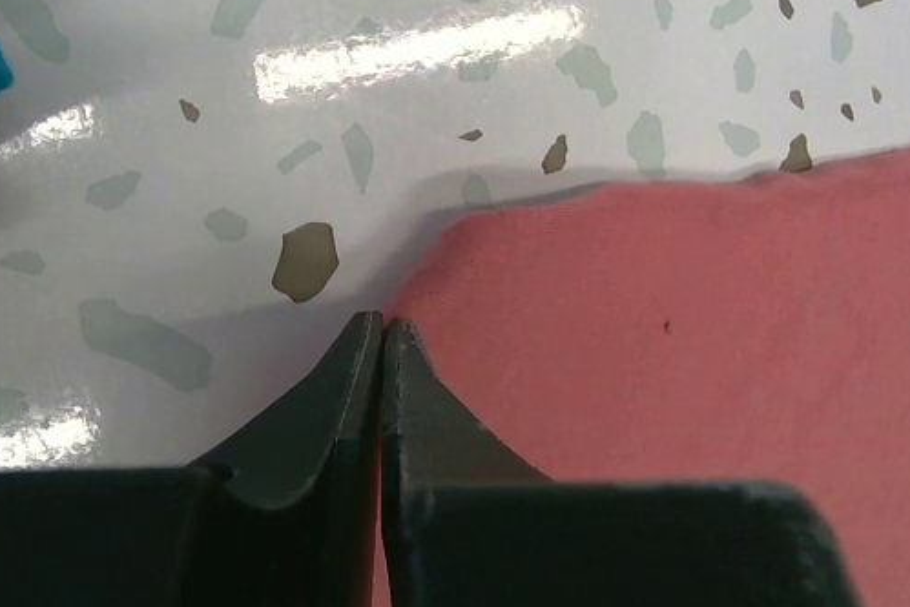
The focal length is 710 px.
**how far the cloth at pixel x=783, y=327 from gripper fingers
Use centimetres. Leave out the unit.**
13.0

